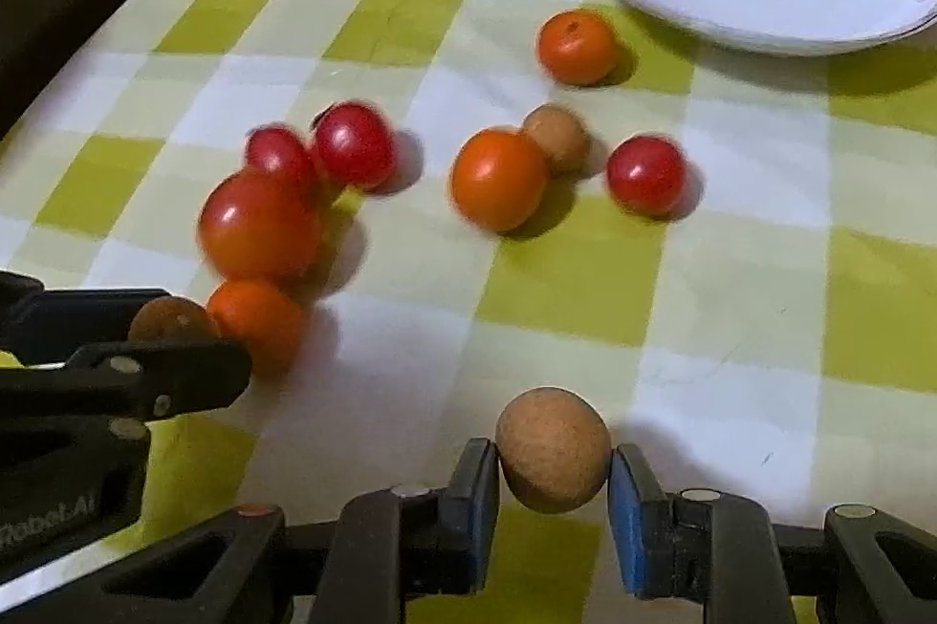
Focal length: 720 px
To carry something from the big tomato at (258,225) over to the small brown fruit at (557,139), which direction in the camera image does the arm travel, left or right?
Options: right | left
right
In a mirror-image copy of this picture, where would the orange tomato at (497,179) be relative to the cherry tomato at (645,174): left or right?
Options: left | right
right
An arrow drawn on the photo from the big tomato at (258,225) to the tan round fruit at (553,461) points which way horizontally, left or right?
Options: left | right
right
Would lifting the cherry tomato at (645,174) straight up in the picture leave it on the right side of the image?
Options: no | yes
yes
